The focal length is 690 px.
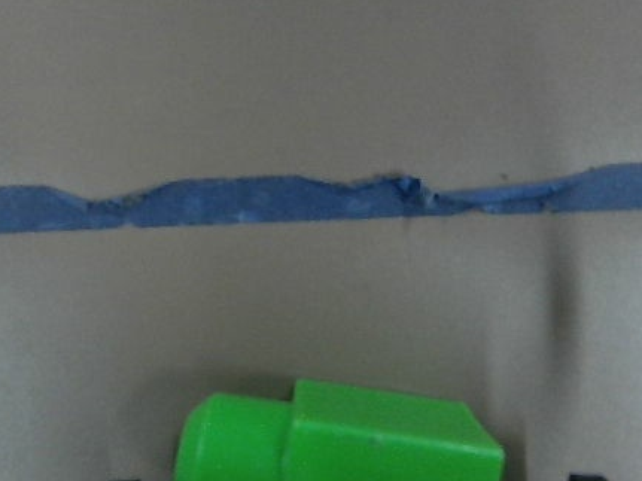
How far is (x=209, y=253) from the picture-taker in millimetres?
151

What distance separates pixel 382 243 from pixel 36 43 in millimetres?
86

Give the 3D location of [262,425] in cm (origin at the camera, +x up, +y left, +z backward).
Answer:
(-3.4, 1.1, -12.8)

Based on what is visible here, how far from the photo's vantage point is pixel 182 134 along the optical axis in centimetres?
14.9

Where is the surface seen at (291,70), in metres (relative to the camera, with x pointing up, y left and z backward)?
(0.037, 0.006, -0.150)

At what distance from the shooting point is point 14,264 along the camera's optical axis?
0.150 m

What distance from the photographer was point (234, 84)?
149 mm

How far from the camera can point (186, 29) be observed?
0.486 ft

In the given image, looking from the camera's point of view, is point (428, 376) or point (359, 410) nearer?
point (359, 410)

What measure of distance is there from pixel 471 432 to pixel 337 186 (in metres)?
0.058

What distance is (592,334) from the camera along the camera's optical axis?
0.155m

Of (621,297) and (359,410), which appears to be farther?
(621,297)

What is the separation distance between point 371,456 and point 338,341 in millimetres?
36

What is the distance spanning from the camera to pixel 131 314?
15.1 cm

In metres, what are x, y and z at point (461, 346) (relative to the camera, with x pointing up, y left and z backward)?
(-0.023, -0.031, -0.154)

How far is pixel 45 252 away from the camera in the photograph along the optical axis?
0.491ft

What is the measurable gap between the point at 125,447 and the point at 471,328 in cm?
8.1

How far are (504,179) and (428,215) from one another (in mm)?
18

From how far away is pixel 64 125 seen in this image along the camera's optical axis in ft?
0.487

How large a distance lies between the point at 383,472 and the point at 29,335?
83mm
